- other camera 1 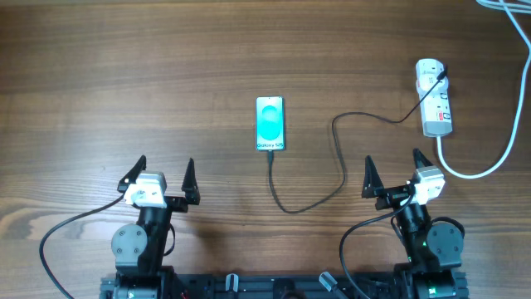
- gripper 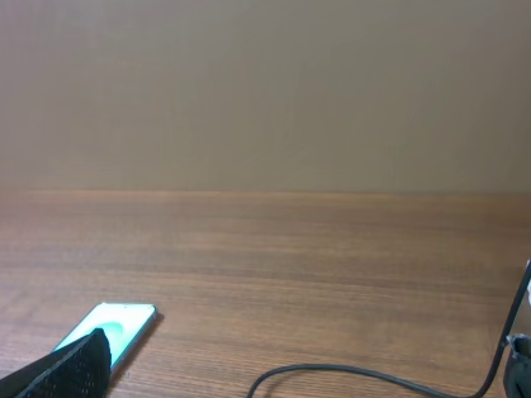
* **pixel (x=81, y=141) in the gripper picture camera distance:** 0.734 metres
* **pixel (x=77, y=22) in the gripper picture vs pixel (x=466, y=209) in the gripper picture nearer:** Pixel (x=466, y=209) in the gripper picture
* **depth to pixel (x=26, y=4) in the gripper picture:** 0.652 metres
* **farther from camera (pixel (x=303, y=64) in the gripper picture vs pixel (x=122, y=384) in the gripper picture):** Pixel (x=303, y=64) in the gripper picture
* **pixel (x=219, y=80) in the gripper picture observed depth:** 0.621 metres
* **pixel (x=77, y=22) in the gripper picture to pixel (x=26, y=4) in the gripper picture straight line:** 0.083 metres
